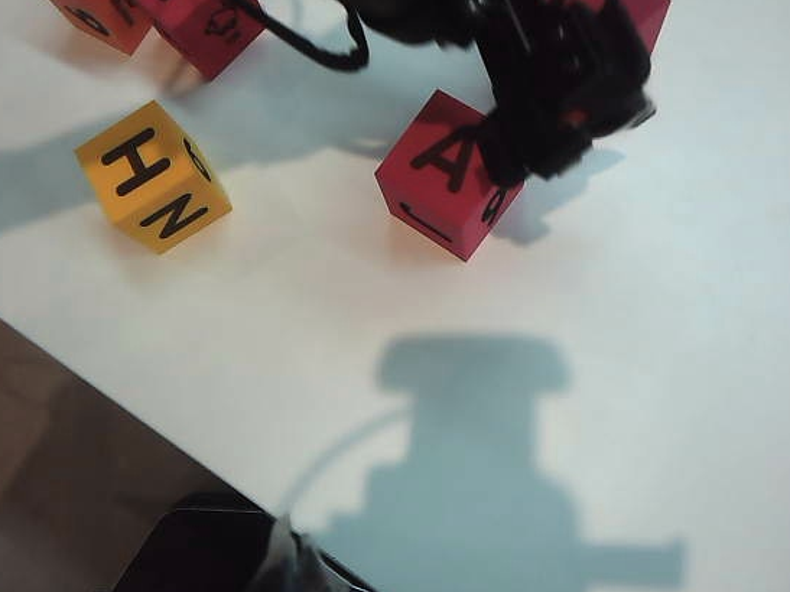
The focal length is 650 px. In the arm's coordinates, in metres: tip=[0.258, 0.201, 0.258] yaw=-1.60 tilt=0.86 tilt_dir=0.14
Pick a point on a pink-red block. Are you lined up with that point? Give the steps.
Pink-red block: at (646, 3)
Spot straight below the gripper: (436, 521)
Offset right in the image ≈ 0.101 m
Offset up in the image ≈ 0.226 m
Image right, in the arm's axes = (cos(yaw), sin(yaw)) = (cos(-1.60), sin(-1.60)) = (-0.029, -1.000)
Image up, in the arm's axes = (-sin(yaw), cos(yaw)) = (1.000, -0.029)
Move = offset right * image right + offset up * image up = 0.101 * (-0.029, -1.000) + 0.226 * (1.000, -0.029) = (0.223, -0.108) m
Target = tip + move = (0.258, 0.201) + (0.223, -0.108) = (0.481, 0.093) m
Length of the move = sqrt(0.223^2 + (-0.108)^2) = 0.248 m
Lined up (within 0.02 m)? 0.248 >= 0.02, so no
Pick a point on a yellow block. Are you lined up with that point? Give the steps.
Yellow block: at (152, 176)
Spot straight below the gripper: (436, 521)
Offset right in the image ≈ -0.134 m
Offset up in the image ≈ 0.161 m
Image right, in the arm's axes = (cos(yaw), sin(yaw)) = (cos(-1.60), sin(-1.60)) = (-0.029, -1.000)
Image up, in the arm's axes = (-sin(yaw), cos(yaw)) = (1.000, -0.029)
Move = offset right * image right + offset up * image up = -0.134 * (-0.029, -1.000) + 0.161 * (1.000, -0.029) = (0.165, 0.129) m
Target = tip + move = (0.258, 0.201) + (0.165, 0.129) = (0.423, 0.330) m
Length of the move = sqrt(0.165^2 + 0.129^2) = 0.209 m
Lined up (within 0.02 m)? 0.209 >= 0.02, so no
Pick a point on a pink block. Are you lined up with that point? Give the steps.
Pink block: at (438, 189)
Spot straight below the gripper: (436, 521)
Offset right in the image ≈ 0.008 m
Offset up in the image ≈ 0.144 m
Image right, in the arm's axes = (cos(yaw), sin(yaw)) = (cos(-1.60), sin(-1.60)) = (-0.029, -1.000)
Image up, in the arm's axes = (-sin(yaw), cos(yaw)) = (1.000, -0.029)
Move = offset right * image right + offset up * image up = 0.008 * (-0.029, -1.000) + 0.144 * (1.000, -0.029) = (0.144, -0.012) m
Target = tip + move = (0.258, 0.201) + (0.144, -0.012) = (0.402, 0.189) m
Length of the move = sqrt(0.144^2 + (-0.012)^2) = 0.144 m
Lined up (within 0.02 m)? 0.144 >= 0.02, so no
